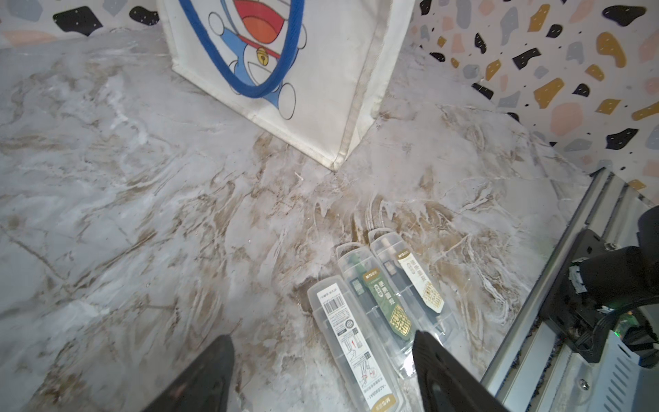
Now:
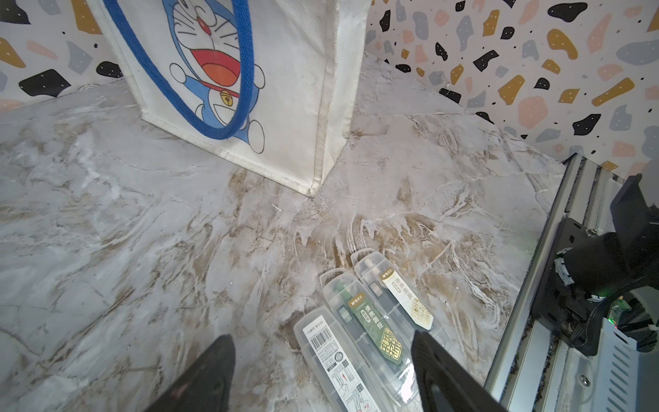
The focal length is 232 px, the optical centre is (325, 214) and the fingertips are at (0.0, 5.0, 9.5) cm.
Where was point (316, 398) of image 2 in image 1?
[323, 359]
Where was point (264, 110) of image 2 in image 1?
[300, 73]
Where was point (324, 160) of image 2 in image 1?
[353, 134]
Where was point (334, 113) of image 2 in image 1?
[371, 85]
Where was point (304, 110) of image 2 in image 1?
[343, 76]
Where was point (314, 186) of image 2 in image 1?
[338, 160]
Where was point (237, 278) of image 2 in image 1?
[255, 237]
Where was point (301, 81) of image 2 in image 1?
[346, 43]
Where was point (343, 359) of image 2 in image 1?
[353, 327]
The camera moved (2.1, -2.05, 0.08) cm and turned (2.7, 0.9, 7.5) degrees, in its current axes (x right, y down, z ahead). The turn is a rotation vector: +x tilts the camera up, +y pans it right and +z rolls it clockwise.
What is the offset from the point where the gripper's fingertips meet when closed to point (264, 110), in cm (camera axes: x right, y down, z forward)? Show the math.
Match in image 1: (300, 73)
Lens distortion: small, but non-square pixels can throw off triangulation
Depth by eye: about 27.0 cm
Right of the camera: about -7.1 cm
Down from the camera: about -11.4 cm
Offset = (right, down, depth) - fingertips = (-7.1, -11.4, 27.0) - (0.0, 5.0, 9.5) = (-7.1, -16.4, 17.5) cm
If I closed now, would that point be between the fingertips? no
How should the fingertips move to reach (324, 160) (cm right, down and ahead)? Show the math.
Match in image 1: (353, 134)
Lens distortion: small, but non-square pixels can throw off triangulation
Depth by eye: about 30.3 cm
Right of the camera: about -0.1 cm
Down from the camera: about -6.6 cm
Offset = (right, down, depth) - fingertips = (-0.1, -6.6, 30.3) - (0.0, 5.0, 9.5) = (-0.1, -11.6, 20.8) cm
If I closed now, would that point be between the fingertips? no
